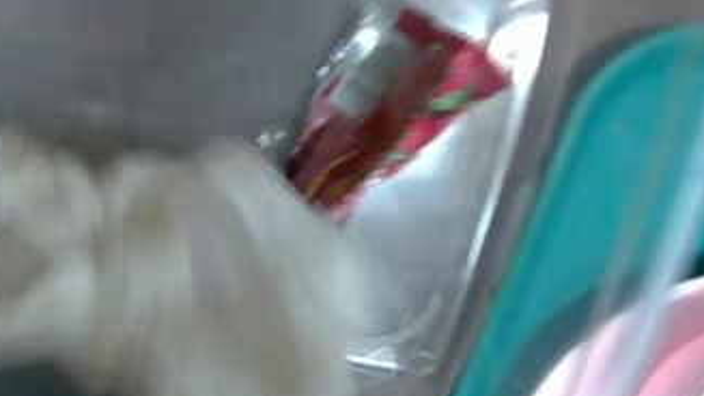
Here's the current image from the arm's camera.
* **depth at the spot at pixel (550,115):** 273 millimetres
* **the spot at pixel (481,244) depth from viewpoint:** 276 millimetres
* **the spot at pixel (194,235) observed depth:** 247 millimetres
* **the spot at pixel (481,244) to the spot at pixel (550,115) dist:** 54 millimetres
